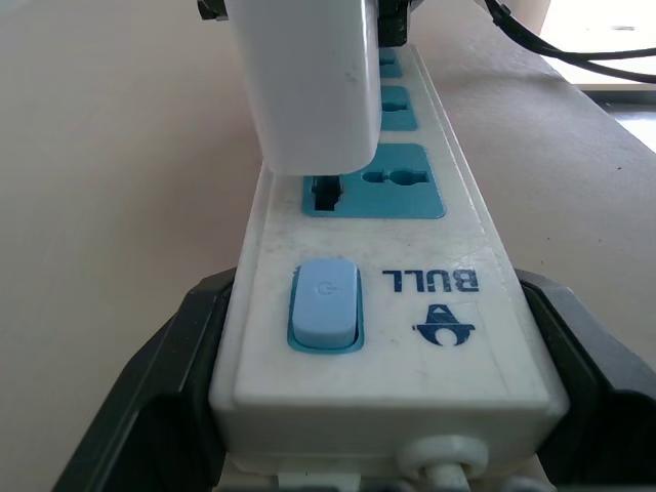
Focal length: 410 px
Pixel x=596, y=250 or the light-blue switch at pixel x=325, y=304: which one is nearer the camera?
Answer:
The light-blue switch at pixel x=325, y=304.
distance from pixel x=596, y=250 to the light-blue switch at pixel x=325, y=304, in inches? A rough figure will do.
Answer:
Around 5 in.
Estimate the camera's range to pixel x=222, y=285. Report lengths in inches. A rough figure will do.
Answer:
Around 3 in.
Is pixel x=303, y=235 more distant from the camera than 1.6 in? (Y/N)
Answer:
Y.
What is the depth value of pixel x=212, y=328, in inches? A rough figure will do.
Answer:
Around 3 in.
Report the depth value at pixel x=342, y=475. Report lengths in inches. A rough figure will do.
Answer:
Around 3 in.
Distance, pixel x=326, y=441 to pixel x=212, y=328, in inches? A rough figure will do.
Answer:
Around 1 in.
